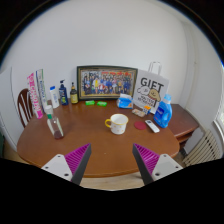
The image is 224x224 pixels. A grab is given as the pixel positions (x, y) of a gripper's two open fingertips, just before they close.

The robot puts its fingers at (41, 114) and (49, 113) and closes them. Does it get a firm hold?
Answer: No

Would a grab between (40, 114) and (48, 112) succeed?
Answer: No

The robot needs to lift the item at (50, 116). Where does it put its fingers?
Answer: [[44, 115], [55, 113]]

